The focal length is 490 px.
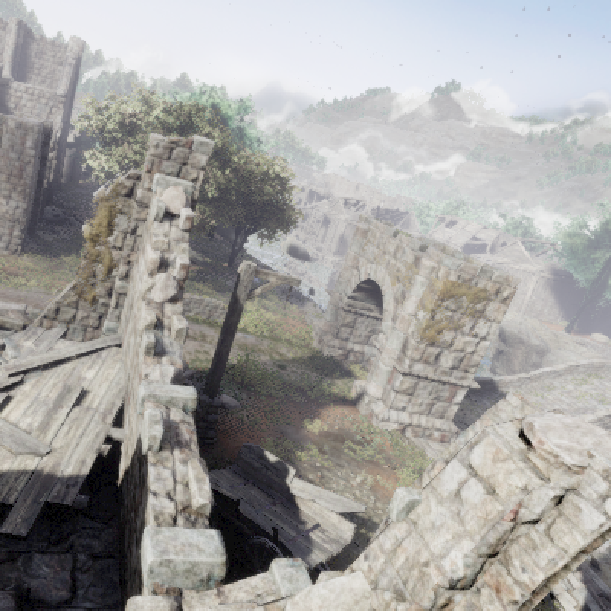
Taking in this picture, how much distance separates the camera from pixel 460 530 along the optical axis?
3110 millimetres

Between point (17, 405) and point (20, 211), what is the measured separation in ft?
50.8

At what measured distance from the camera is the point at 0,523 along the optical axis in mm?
6478

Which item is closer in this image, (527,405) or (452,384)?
(527,405)

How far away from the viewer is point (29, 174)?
20.0 meters

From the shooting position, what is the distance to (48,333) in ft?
33.2

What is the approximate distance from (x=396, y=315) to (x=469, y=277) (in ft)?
9.37

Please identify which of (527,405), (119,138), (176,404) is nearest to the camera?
(527,405)

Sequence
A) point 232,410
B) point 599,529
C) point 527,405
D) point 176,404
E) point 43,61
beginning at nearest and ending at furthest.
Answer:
point 599,529 → point 527,405 → point 176,404 → point 232,410 → point 43,61

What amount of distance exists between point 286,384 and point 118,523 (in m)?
10.3

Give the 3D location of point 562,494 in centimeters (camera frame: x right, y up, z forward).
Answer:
(146, -109, 299)

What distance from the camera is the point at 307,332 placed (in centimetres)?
2292

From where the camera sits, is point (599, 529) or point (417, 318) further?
point (417, 318)

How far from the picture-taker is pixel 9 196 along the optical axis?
19974 mm

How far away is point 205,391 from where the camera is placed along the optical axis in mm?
12187

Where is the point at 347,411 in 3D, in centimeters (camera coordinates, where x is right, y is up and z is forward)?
(133, -356, 1656)

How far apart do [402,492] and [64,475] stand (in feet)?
19.3

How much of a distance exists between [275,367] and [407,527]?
15018 millimetres

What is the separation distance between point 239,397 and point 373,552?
12.1 meters

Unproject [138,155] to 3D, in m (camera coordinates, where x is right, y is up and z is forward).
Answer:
(-8.41, 7.50, 23.70)

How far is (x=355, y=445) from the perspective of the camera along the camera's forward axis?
47.1 ft

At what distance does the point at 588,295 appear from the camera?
52077mm

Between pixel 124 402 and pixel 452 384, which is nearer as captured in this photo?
pixel 124 402
